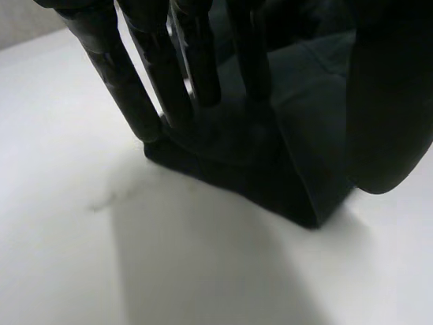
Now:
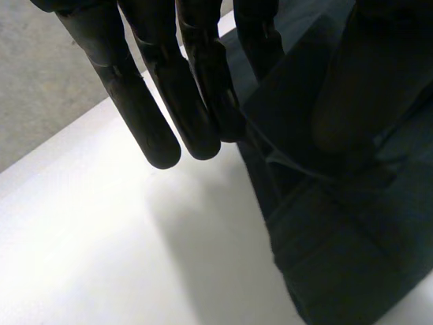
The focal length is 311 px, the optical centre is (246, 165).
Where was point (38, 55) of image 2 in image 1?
out of view
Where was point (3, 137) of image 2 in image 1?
[20, 15]
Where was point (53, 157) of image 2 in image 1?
[64, 43]
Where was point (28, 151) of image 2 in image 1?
[40, 34]
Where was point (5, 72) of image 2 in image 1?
out of view
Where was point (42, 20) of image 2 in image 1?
out of view
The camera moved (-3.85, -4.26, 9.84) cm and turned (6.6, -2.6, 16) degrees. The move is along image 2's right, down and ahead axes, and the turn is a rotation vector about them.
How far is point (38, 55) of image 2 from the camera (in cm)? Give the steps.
Match in image 1: out of view, so can't triangulate
Depth ≈ 49.1 cm
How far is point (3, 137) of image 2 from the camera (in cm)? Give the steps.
Match in image 1: (20, 15)
Lens distortion: small
With the camera's turn undone = (20, 15) rotated by (-6.6, 2.6, -16) degrees = (23, 121)
Shift in x = 23 - 3 = 20 px
Pixels from centre = 23 - 246 = -223 px
Depth = (focal length * move right - pixels from centre * move ahead) / shift = (311 * (-3.85) - (-223) * 9.84) / 20 = (-1197.35 - (-2194.32)) / 20 = 996.97 / 20 = 49.8 cm
